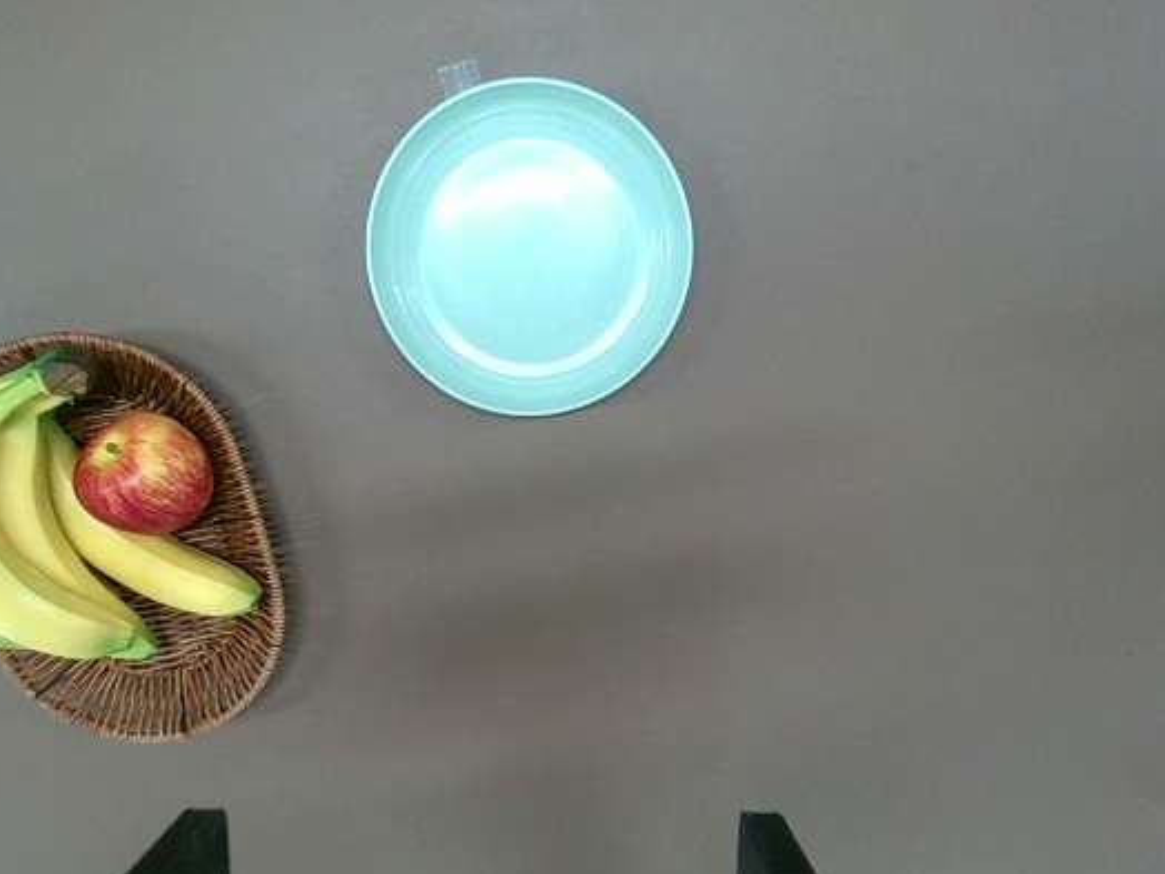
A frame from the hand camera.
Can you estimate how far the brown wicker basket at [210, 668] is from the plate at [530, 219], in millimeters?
371mm
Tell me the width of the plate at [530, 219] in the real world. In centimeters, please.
19.6cm
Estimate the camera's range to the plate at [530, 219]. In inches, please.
21.0in
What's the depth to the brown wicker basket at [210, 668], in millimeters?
595mm
